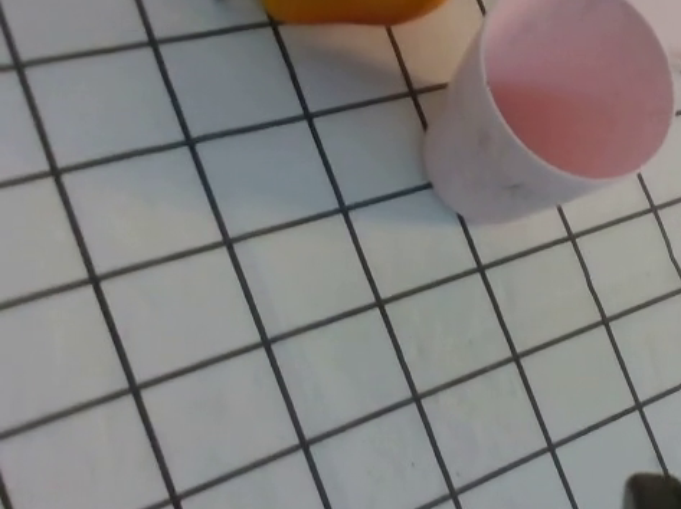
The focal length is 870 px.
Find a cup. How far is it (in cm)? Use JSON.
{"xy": [536, 127], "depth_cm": 37.9}
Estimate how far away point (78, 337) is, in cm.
30.2
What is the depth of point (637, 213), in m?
0.412
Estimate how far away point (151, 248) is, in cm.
31.7
